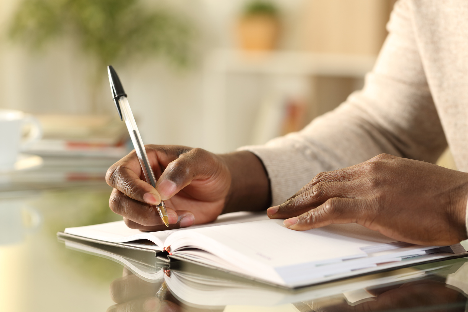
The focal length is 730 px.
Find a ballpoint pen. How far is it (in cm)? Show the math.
Pixel: (134, 134)
Edges: (108, 67), (167, 225)
Span in pixels = √((167 - 108)² + (225 - 67)²) = 169 px
Physical span ≈ 14.3 cm
Depth = focal length × physical span / span in pixels = 730 × 14.3 / 169 = 61.8 cm
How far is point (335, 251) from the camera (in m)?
0.508
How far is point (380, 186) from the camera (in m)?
0.543
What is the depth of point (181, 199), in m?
0.643
